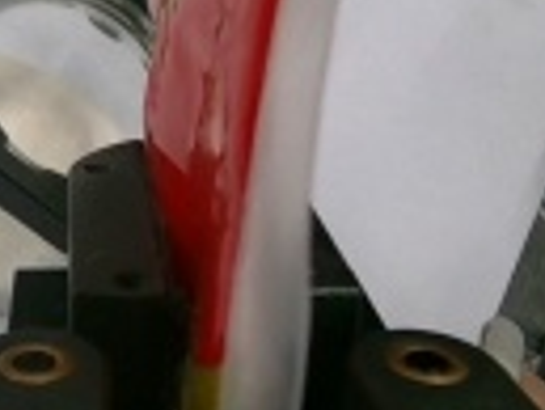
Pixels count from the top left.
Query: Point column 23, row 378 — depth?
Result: 7.3cm
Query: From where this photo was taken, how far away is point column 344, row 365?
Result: 8.1cm
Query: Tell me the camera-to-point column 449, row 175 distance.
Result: 40.4cm
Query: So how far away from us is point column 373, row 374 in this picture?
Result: 7.8cm
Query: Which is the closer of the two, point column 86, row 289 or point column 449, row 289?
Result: Point column 86, row 289
